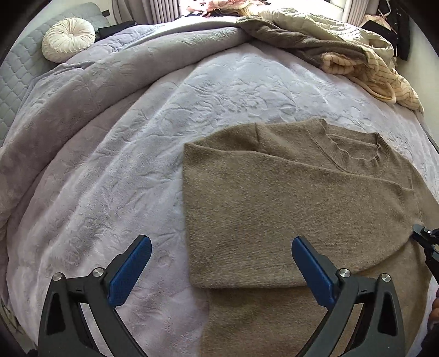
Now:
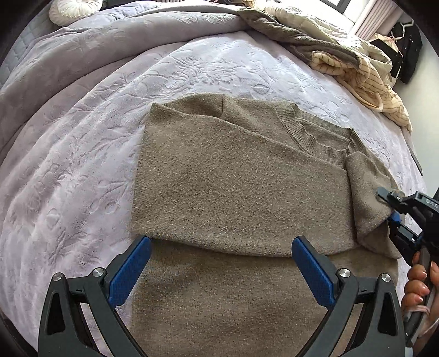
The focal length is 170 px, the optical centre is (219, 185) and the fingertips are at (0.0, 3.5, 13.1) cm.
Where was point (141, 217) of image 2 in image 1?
[202, 270]
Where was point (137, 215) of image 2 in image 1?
[198, 268]
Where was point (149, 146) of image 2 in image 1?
[195, 194]
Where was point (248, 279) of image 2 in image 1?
[306, 304]
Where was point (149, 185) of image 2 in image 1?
[204, 237]
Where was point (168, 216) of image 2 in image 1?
[230, 266]
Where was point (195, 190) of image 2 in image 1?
[252, 235]
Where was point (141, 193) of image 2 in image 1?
[198, 247]
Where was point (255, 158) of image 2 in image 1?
[300, 189]
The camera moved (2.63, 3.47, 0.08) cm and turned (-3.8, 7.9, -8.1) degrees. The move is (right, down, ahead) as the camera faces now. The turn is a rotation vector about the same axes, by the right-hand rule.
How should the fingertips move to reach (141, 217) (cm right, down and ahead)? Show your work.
Same point in image 1: (202, 270)
Lens distortion: too large to triangulate
Depth by eye ≈ 14.2 cm
Right of the camera ≈ -7.2 cm
Down from the camera ≈ 2.9 cm
Offset = (right, down, depth) - fingertips = (-7.2, 2.9, 14.2) - (0.0, 3.5, 13.1) = (-7.2, -0.6, 1.1) cm
Would the fingertips close on that exact spot? no
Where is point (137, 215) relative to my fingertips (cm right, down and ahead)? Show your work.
Same point in image 1: (198, 268)
Lens distortion: too large to triangulate
Depth by eye ≈ 14.3 cm
Right of the camera ≈ -7.7 cm
Down from the camera ≈ 2.7 cm
Offset = (right, down, depth) - fingertips = (-7.7, 2.7, 14.3) - (0.0, 3.5, 13.1) = (-7.7, -0.8, 1.2) cm
Would the fingertips close on that exact spot? no
